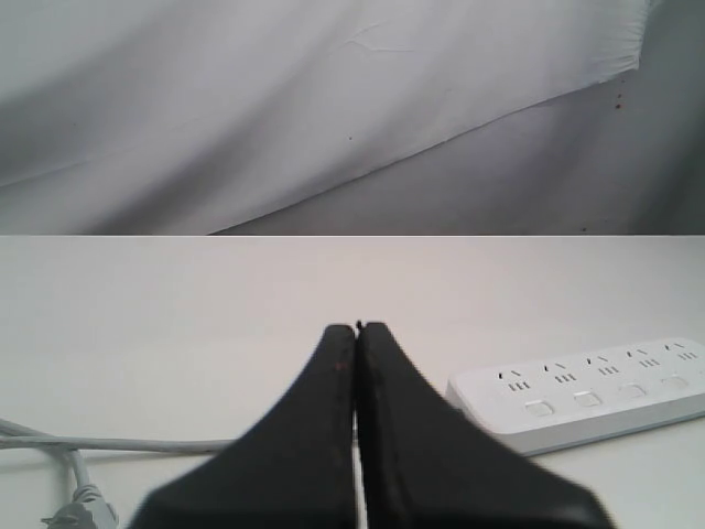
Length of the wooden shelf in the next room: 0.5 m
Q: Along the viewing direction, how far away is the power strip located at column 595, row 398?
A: The camera sees the power strip located at column 595, row 398 at a depth of 40.5 cm.
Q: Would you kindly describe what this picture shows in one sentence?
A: Dark gripper fingers reach over a white table holding a white power strip and a grey cable with a plug, with pale fabric hanging behind.
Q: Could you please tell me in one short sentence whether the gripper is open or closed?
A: The gripper is closed.
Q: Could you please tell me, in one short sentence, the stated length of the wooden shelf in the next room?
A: The wooden shelf in the next room is 0.5 m long.
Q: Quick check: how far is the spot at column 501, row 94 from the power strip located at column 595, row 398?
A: The 3D distance between the spot at column 501, row 94 and the power strip located at column 595, row 398 comes to 63.2 cm.
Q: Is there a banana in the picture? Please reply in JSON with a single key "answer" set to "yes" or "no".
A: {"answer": "no"}
